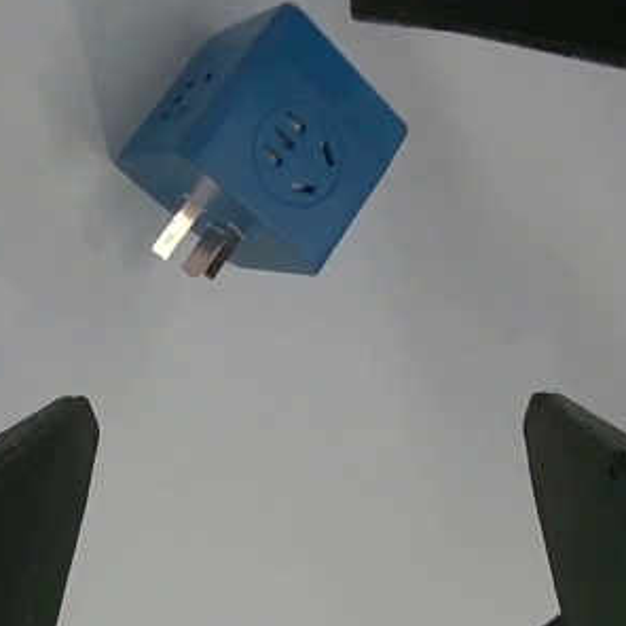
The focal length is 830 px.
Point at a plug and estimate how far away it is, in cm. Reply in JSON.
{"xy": [269, 142], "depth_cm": 24.3}
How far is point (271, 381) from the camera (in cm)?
31.5
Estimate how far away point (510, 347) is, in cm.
38.1
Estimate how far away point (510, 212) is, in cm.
37.3
